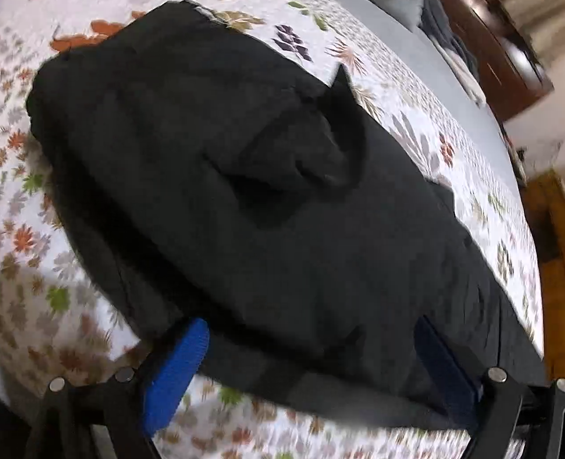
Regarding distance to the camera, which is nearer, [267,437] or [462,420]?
[462,420]

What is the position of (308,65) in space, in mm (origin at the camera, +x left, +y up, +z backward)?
(-26, 197, -286)

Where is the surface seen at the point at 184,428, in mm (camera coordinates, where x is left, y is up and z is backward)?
(51, -94, -101)

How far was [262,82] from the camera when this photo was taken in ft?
0.475

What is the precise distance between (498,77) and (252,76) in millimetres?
1973

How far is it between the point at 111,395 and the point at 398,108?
493 mm

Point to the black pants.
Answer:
(239,203)

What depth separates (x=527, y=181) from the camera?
1658 mm

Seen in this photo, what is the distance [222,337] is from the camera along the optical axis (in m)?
0.124

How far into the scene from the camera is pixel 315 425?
0.442 ft

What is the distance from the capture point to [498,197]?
0.565 meters

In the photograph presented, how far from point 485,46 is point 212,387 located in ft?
6.678

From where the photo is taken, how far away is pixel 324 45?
0.343 m

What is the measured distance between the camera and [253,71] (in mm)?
144

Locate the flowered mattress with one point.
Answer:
(8, 237)

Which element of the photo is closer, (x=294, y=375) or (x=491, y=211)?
(x=294, y=375)

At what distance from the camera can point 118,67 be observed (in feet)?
0.336

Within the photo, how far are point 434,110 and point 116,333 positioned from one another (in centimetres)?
67.9

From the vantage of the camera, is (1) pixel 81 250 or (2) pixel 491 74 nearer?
(1) pixel 81 250
